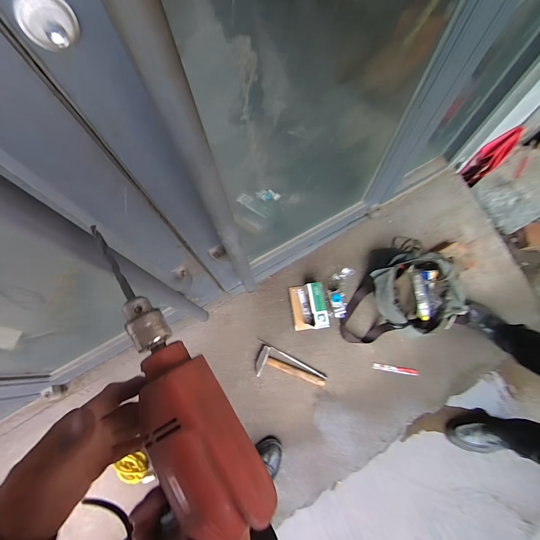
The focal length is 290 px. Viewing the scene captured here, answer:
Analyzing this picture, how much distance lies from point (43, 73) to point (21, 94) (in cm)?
3.4

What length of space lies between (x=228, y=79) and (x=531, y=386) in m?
1.52

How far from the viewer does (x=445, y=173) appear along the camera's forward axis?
934mm

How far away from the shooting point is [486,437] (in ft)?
2.66

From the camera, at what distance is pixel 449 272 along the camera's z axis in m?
0.78

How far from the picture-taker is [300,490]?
886mm

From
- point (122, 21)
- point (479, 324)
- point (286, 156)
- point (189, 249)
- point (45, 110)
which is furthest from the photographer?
point (286, 156)

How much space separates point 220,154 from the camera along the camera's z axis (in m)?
1.30

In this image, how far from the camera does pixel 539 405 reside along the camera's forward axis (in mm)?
825

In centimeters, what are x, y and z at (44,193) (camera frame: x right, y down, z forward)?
(-27.9, -9.5, 35.6)

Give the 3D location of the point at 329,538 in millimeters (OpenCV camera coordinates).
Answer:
(177, 797, 856)

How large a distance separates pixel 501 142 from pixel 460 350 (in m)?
0.67

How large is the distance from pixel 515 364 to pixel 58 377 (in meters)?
1.29

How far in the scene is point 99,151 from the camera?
0.34 metres

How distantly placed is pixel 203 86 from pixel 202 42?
0.16 metres

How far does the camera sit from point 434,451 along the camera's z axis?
2.879 feet

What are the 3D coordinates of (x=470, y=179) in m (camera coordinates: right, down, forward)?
(0.630, -0.283, 0.905)

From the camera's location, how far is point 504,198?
31.81 inches

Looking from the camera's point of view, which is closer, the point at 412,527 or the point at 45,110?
the point at 45,110

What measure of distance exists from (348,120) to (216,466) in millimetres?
1155

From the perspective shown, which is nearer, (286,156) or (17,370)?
(17,370)

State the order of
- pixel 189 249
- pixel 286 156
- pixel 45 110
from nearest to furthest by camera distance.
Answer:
pixel 45 110 < pixel 189 249 < pixel 286 156

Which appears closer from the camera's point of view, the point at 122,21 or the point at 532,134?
the point at 122,21
